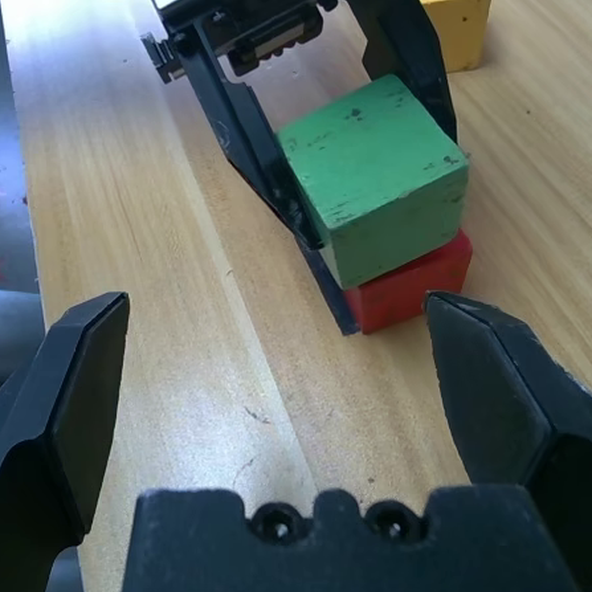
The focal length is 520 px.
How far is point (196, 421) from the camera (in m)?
0.209
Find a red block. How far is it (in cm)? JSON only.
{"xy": [408, 285], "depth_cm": 18.5}
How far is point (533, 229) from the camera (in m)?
0.215
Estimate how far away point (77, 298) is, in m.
0.252
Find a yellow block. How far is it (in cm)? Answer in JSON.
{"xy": [453, 20], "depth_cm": 24.6}
